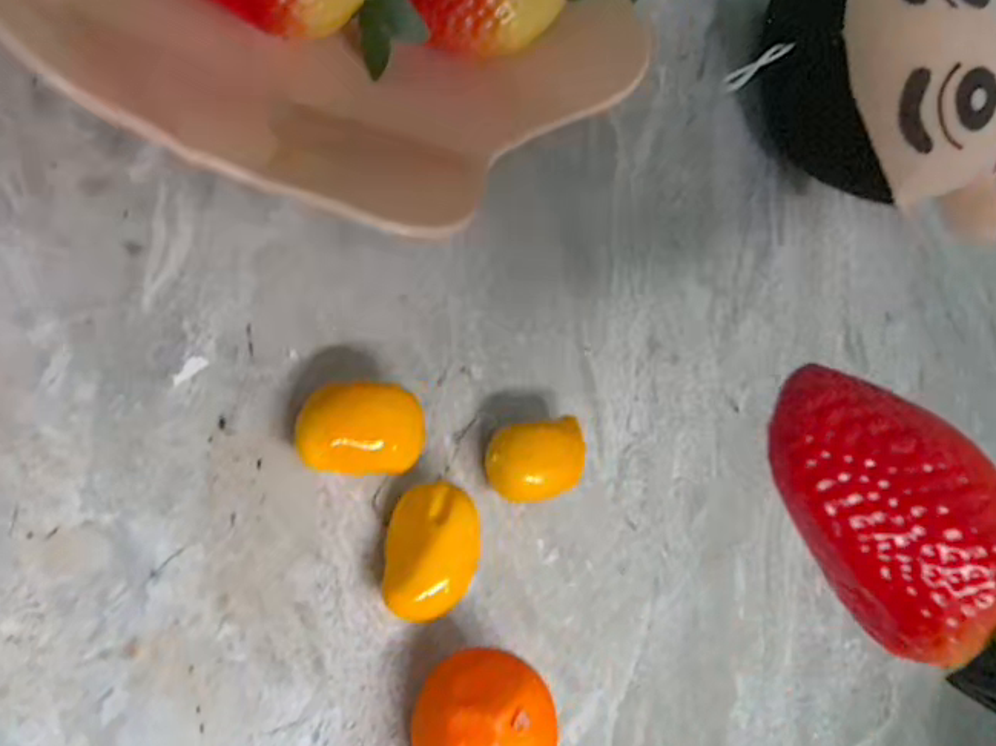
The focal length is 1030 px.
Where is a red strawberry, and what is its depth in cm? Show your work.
Position in the image: (897, 496)
Opposite edges: (821, 565), (975, 445)
Size in pixels = √((975 - 821)² + (565 - 445)²) = 195 px
Real size ≈ 3.5 cm
Depth = focal length · real size / size in pixels = 1030 · 3.5 / 195 = 18.5 cm
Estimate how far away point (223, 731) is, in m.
0.26
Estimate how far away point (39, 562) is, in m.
0.24
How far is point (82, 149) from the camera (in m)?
0.26
